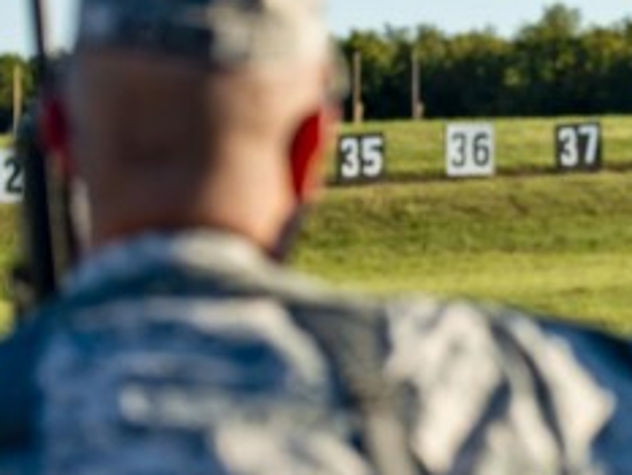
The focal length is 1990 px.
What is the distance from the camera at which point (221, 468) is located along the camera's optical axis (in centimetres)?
231

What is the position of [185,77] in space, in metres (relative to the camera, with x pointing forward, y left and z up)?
(2.41, 0.15, 0.19)

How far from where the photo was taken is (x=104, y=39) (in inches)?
96.5

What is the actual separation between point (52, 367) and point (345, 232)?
3468 cm

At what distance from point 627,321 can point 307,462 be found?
19.0m

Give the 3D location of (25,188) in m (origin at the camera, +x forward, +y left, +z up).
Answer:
(3.41, 0.48, 0.08)

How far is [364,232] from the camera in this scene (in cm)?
3700

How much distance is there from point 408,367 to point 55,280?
1056mm

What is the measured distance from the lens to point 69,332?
2433mm

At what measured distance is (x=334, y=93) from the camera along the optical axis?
2.60 metres

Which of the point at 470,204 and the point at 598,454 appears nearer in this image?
the point at 598,454

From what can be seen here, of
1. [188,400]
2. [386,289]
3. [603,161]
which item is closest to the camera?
[188,400]

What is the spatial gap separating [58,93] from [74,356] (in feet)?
1.53

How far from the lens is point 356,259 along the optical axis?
3473cm

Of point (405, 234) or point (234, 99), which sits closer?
point (234, 99)

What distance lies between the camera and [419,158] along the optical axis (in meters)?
47.6

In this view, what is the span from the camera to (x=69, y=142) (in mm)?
2623

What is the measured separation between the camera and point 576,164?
151ft

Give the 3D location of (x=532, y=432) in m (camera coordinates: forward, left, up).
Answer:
(2.51, -0.27, -0.25)

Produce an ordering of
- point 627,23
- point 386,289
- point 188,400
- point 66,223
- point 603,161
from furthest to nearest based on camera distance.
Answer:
point 627,23 → point 603,161 → point 386,289 → point 66,223 → point 188,400

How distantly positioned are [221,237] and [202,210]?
0.04 m

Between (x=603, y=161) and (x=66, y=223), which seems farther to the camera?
(x=603, y=161)

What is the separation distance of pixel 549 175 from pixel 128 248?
40512mm
